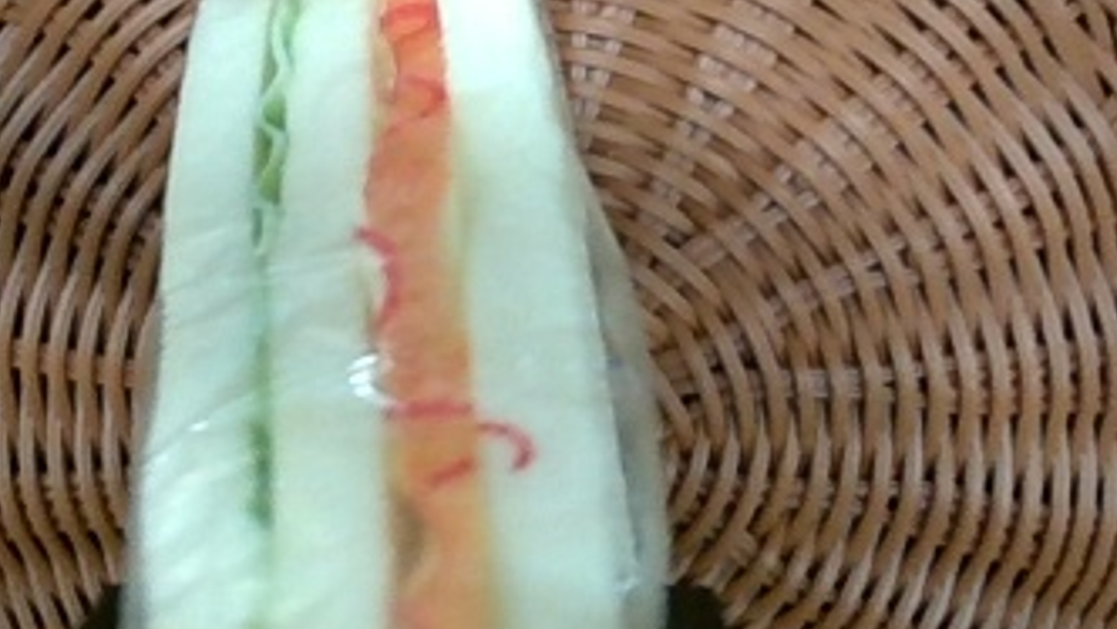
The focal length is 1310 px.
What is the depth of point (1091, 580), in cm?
21.3
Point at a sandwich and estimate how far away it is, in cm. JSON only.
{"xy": [385, 512], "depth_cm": 12.6}
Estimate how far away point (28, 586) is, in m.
0.223
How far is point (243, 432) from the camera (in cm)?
13.4
